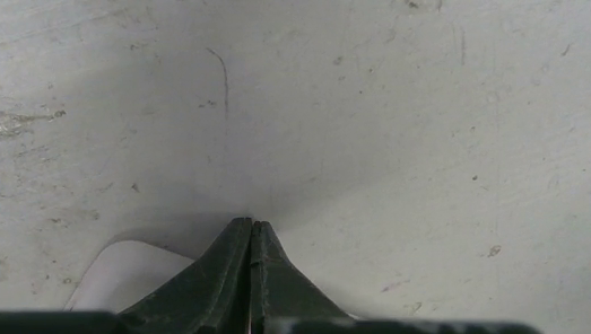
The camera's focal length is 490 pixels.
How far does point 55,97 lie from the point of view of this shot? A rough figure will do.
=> Around 11 cm
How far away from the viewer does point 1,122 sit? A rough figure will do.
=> Around 11 cm
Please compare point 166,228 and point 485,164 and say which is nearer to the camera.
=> Point 166,228
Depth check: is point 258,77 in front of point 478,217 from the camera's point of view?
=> Yes
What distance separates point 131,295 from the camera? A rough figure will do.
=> Around 14 cm
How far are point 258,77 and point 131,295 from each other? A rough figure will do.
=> Around 7 cm
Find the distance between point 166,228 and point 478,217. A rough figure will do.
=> Around 11 cm
